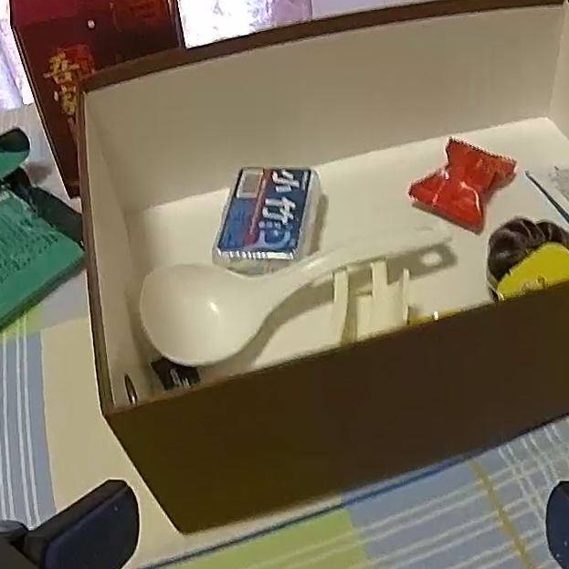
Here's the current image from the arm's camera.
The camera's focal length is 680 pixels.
[request] Which image direction, right or left, takes a centred tool away from the red wrapped sweet?
[reply] left
[request] Would sliding the red wrapped sweet a little leftward in the image bring it nearer to the blue-and-white packet near <272, 217>?
[reply] yes
